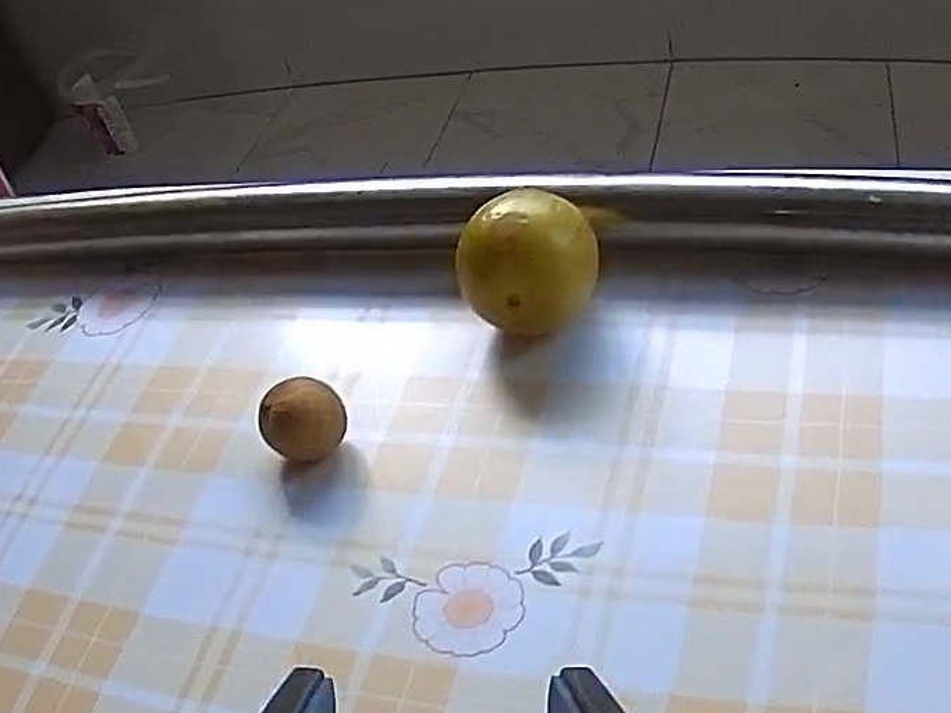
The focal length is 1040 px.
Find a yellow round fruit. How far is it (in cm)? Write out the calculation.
Location: (525, 261)
Edge pixels: (481, 317), (574, 204)
Size in the image = sqrt((574 - 481)^2 + (317 - 204)^2) = 146 px
Real size: about 4.7 cm
Distance = focal length * real size / size in the image = 1040 * 4.7 / 146 = 33.5 cm
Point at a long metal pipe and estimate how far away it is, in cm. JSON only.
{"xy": [843, 217], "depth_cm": 32.0}
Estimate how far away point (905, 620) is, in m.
0.241
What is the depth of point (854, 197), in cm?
31.6
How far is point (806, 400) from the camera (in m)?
0.296
